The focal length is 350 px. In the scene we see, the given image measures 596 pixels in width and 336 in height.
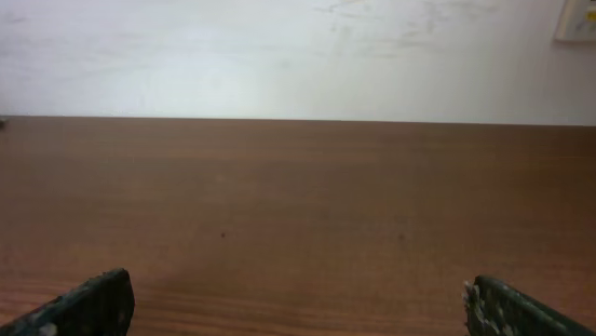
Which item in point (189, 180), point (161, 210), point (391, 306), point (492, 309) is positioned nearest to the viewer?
point (492, 309)

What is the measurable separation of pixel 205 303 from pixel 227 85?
0.409 metres

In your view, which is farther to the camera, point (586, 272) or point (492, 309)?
point (586, 272)

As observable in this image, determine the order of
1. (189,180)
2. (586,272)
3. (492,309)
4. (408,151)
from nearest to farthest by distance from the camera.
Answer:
(492,309), (586,272), (189,180), (408,151)

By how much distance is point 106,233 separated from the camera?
378 millimetres

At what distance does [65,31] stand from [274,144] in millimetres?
410

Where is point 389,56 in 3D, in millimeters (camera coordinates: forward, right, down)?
(561, 148, -180)

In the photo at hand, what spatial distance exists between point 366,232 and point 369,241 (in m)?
0.013

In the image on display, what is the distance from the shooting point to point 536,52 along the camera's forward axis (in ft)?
1.756

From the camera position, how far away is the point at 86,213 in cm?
41.1

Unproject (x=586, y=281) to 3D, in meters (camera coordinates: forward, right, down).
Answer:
(0.307, 0.258, 0.101)

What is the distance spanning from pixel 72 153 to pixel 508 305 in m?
0.607

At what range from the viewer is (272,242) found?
36.1 centimetres

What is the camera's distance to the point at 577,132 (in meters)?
0.567

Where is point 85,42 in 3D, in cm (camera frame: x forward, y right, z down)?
(59.9, -36.4, -21.5)

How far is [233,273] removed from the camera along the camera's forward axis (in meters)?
0.327

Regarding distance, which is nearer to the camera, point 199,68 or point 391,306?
point 391,306

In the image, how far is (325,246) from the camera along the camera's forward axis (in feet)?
1.158

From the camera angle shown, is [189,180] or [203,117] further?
[203,117]

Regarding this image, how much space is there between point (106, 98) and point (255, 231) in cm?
45.6

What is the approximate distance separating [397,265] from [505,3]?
435mm

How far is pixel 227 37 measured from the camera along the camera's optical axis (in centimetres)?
57.1

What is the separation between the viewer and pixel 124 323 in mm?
93
